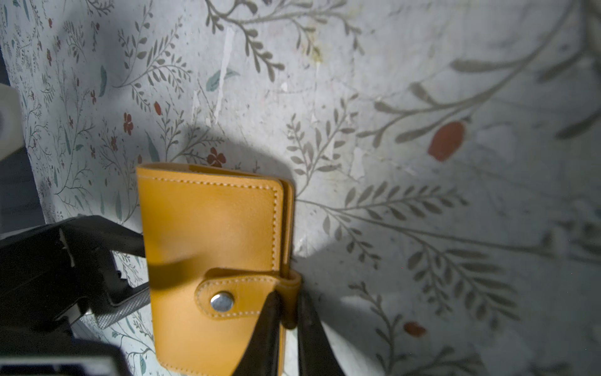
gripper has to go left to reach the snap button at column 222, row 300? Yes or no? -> Yes
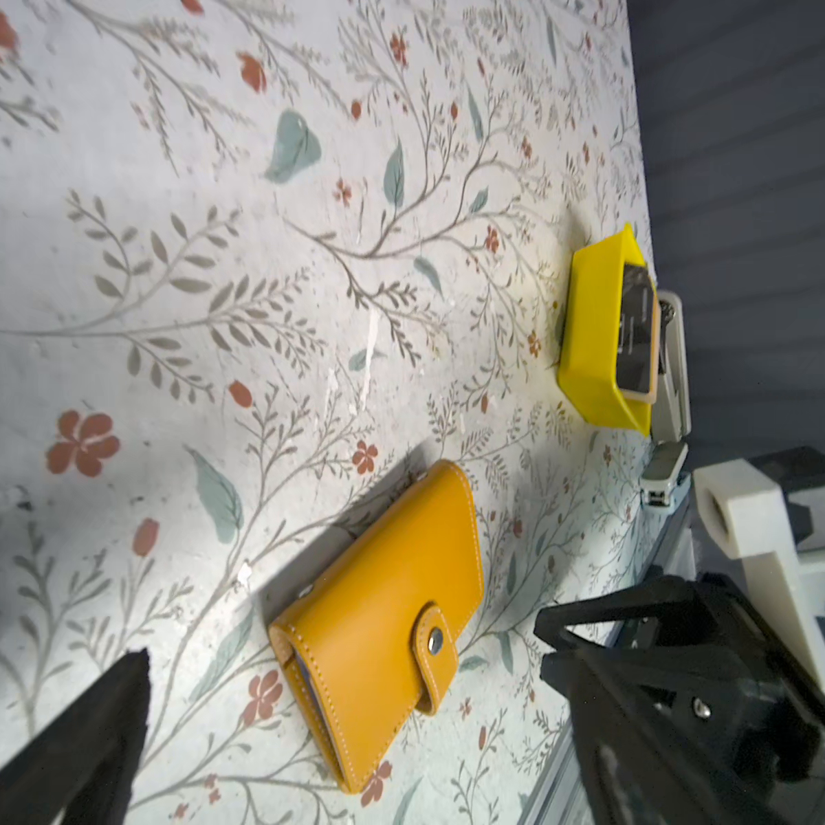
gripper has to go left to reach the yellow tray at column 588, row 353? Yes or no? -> No
